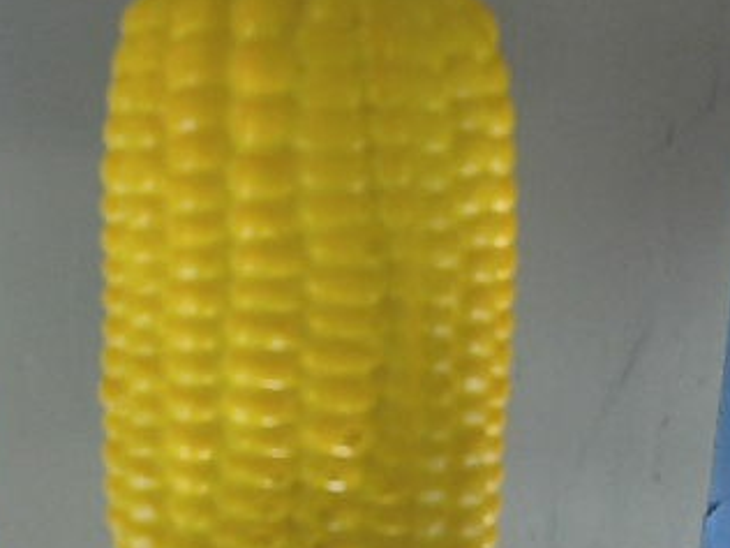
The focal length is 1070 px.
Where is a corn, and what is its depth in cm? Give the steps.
Location: (308, 202)
Edge pixels: (102, 389), (507, 389)
Size in the image = 507 - 102 = 405 px
Physical size ≈ 4.8 cm
Distance = focal length * physical size / size in the image = 1070 * 4.8 / 405 = 12.7 cm
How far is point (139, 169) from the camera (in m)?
0.12
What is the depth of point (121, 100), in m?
0.13
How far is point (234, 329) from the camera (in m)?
0.12
